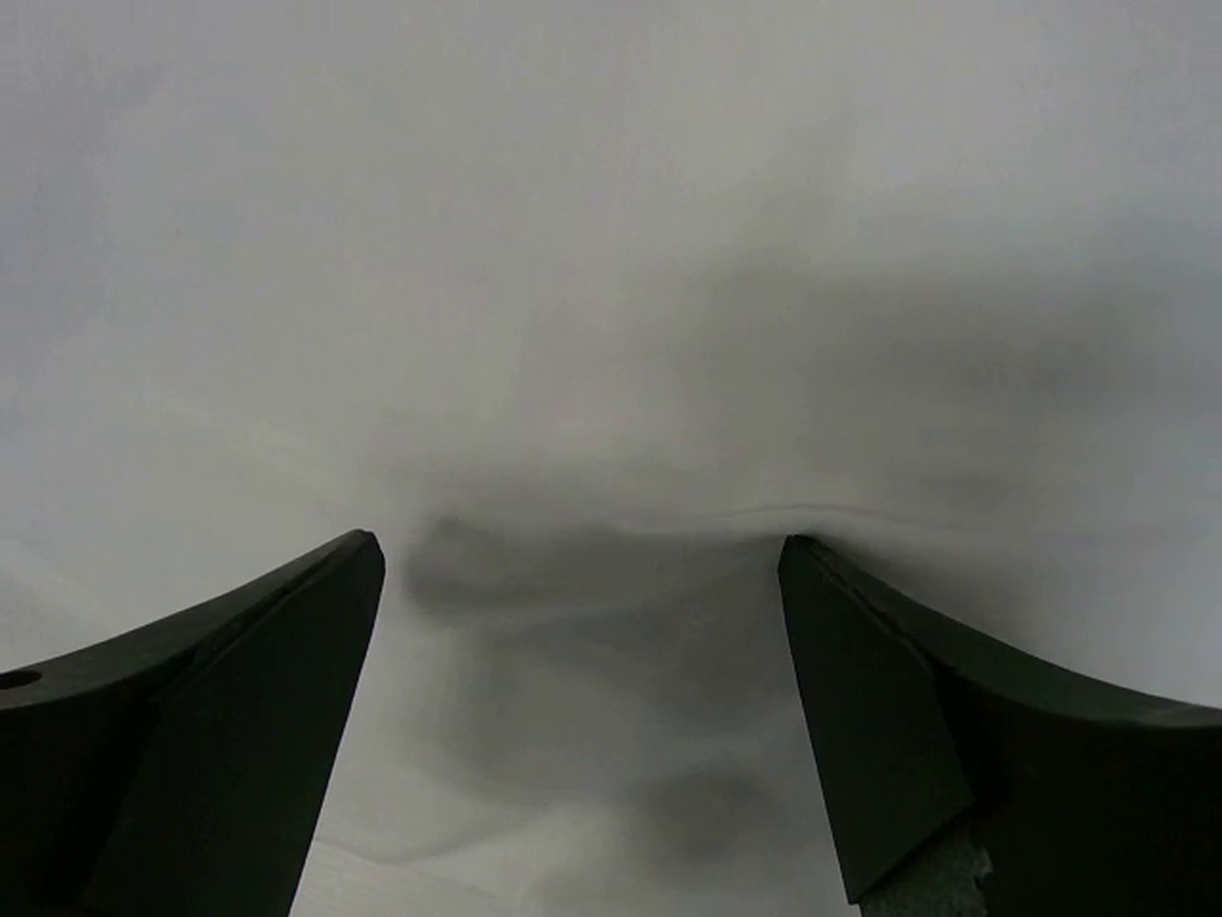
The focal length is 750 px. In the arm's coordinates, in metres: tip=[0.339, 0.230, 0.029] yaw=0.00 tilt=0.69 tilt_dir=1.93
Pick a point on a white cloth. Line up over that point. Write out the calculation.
White cloth: at (579, 297)
Going straight down, the gripper lands at: (598, 533)
Error right in the picture ≈ -0.004 m
Error up in the picture ≈ 0.050 m
Picture right, in the arm's axes = (cos(yaw), sin(yaw)) = (cos(0.00), sin(0.00)) = (1.000, 0.000)
Picture up, in the arm's axes = (-sin(yaw), cos(yaw)) = (0.000, 1.000)
Move = error right · picture right + error up · picture up = -0.004 · (1.000, 0.000) + 0.050 · (0.000, 1.000) = (-0.004, 0.050) m
Goal = tip + move = (0.339, 0.230) + (-0.004, 0.050) = (0.335, 0.280) m
Length of the move = √((-0.004)² + 0.050²) = 0.050 m
Already lined up (within 0.02 m)? 0.050 ≥ 0.02, so no
